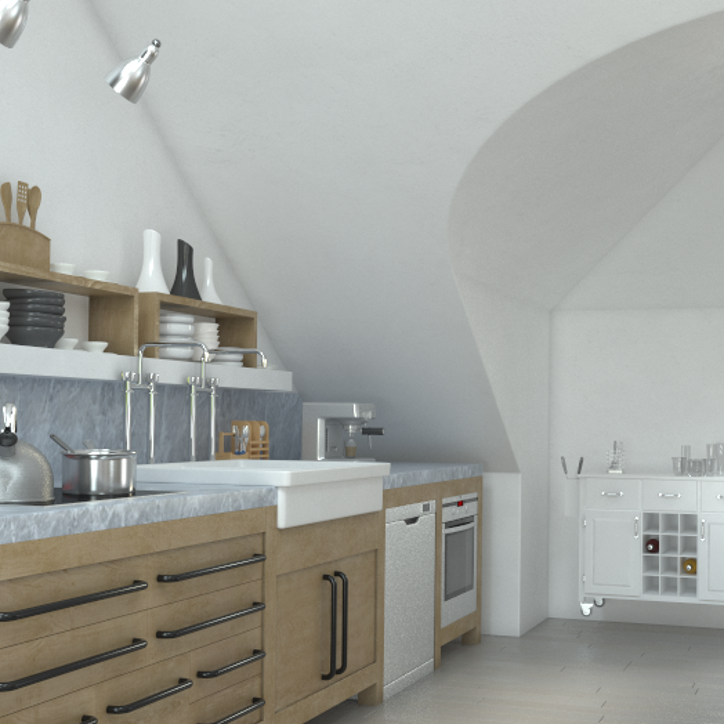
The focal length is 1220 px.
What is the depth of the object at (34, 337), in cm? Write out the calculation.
Edges: (6, 333), (61, 337)
Real size ≈ 19.0 cm
Size in pixels = √((61 − 6)² + (337 − 333)²) = 55 px
Depth = focal length × real size / size in pixels = 1220 × 19.0 / 55 = 421.5 cm
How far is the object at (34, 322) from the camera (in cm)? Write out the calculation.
Edges: (9, 319), (65, 322)
Real size ≈ 19.6 cm
Size in pixels = √((65 − 9)² + (322 − 319)²) = 56 px
Depth = focal length × real size / size in pixels = 1220 × 19.6 / 56 = 427.0 cm
